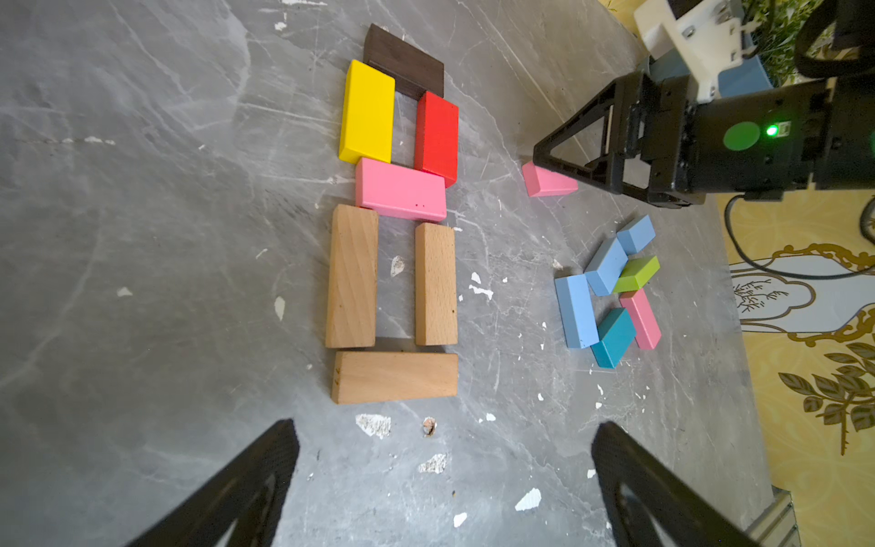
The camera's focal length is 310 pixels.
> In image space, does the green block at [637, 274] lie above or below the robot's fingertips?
above
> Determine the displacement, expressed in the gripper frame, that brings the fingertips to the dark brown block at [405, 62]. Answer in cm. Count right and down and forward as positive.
-2.4, -10.9, +19.2
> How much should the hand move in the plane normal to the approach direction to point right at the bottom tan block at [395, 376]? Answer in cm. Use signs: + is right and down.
-2.5, +4.3
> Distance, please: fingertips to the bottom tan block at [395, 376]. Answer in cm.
8.2
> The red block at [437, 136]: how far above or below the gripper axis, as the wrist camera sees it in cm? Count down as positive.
-6.5
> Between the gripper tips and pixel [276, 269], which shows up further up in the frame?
pixel [276, 269]
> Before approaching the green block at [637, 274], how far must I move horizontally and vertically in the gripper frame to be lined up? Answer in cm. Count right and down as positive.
+20.1, +6.1
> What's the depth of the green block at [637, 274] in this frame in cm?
31.1
